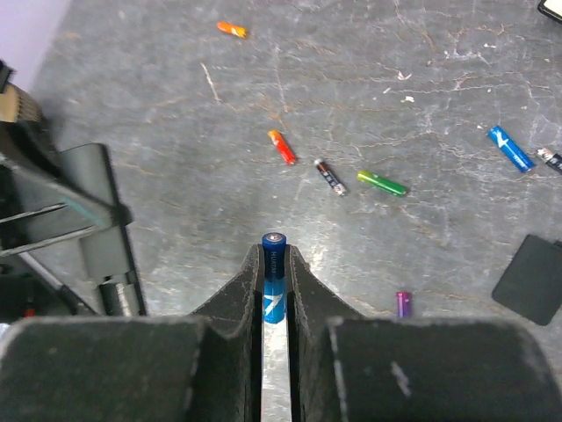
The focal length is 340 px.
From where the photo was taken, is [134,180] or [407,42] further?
[134,180]

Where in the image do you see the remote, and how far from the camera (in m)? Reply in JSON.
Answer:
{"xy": [113, 255], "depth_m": 0.243}

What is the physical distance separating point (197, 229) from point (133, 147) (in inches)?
6.24

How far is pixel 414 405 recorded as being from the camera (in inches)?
1.15

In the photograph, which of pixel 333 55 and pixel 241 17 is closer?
pixel 333 55

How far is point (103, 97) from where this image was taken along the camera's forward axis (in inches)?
19.35

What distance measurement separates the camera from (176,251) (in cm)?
38.4

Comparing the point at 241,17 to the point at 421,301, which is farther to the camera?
the point at 241,17

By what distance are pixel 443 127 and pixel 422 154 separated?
0.029 meters

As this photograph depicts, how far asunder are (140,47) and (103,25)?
107 millimetres

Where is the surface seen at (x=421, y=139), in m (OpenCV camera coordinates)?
(0.125, -0.063, 0.300)

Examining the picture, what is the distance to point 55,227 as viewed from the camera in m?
0.240

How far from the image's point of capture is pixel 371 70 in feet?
1.089

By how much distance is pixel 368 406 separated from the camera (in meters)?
0.033

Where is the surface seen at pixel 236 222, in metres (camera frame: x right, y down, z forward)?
(-0.045, 0.012, 0.360)

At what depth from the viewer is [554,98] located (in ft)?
0.873

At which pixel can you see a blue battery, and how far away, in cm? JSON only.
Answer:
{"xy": [275, 267], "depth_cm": 14.6}

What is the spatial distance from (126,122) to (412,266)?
397 millimetres

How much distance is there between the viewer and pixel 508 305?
24.9cm
